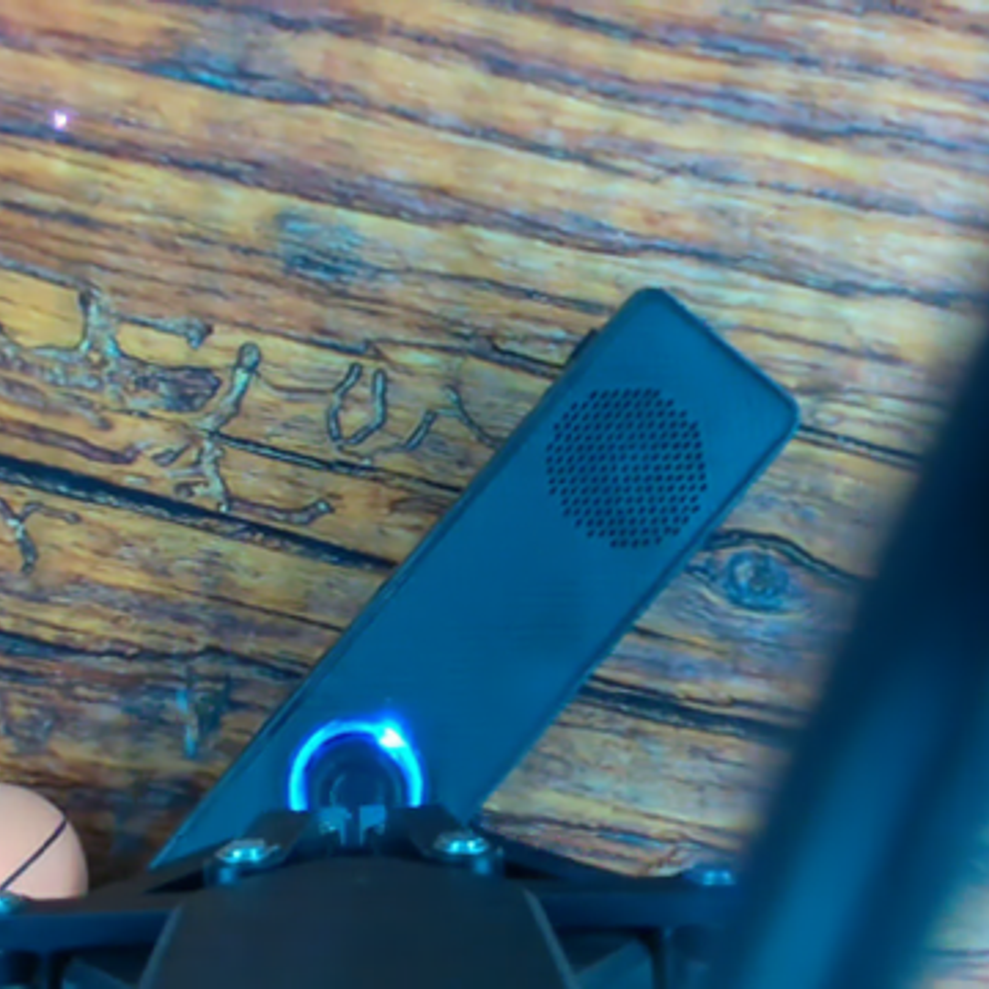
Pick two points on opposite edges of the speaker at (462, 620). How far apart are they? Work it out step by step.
Physical size ≈ 5.8 cm
Edges: (399, 568), (563, 705)
Size in pixels = sqrt((563 - 399)^2 + (705 - 568)^2) = 214 px
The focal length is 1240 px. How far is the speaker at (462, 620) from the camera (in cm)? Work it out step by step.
Depth = focal length * physical size / size in pixels = 1240 * 5.8 / 214 = 33.6 cm
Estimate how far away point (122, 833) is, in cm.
38.6
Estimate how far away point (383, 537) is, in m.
0.390
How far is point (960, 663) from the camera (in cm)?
40.5
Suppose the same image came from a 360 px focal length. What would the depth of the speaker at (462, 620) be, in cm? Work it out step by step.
Depth = focal length * physical size / size in pixels = 360 * 5.8 / 214 = 9.8 cm
